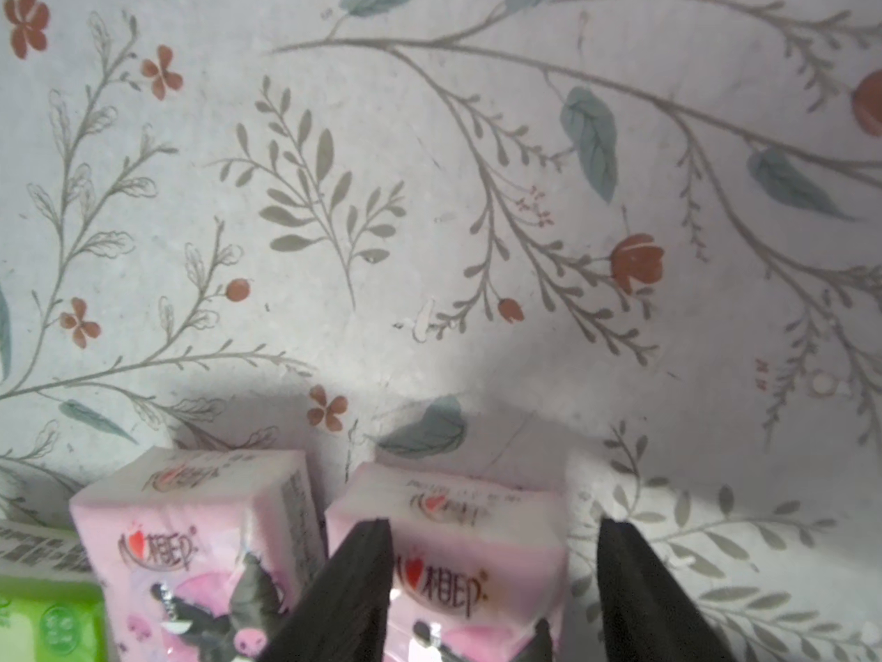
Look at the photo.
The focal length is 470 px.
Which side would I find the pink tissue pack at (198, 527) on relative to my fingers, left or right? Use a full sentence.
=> The lateral correction needed for the pink tissue pack at (198, 527) is to the left.
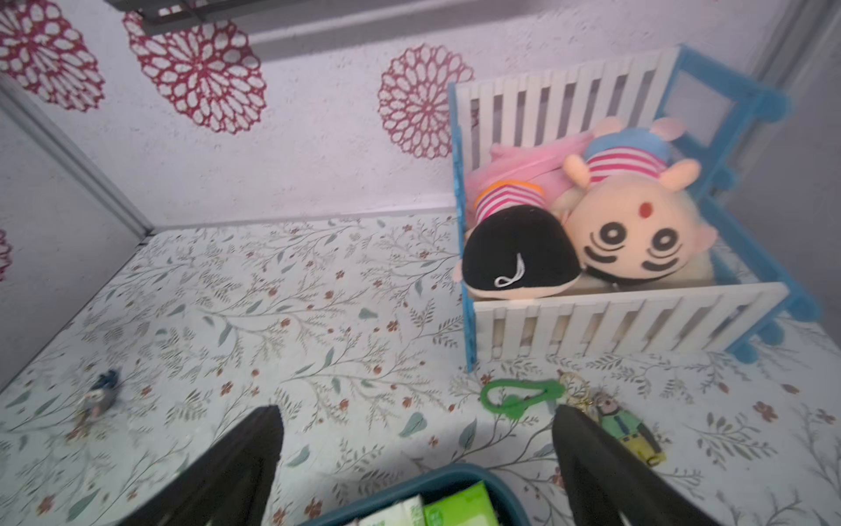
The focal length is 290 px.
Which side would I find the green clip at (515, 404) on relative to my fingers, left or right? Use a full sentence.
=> The lateral correction needed for the green clip at (515, 404) is to the right.
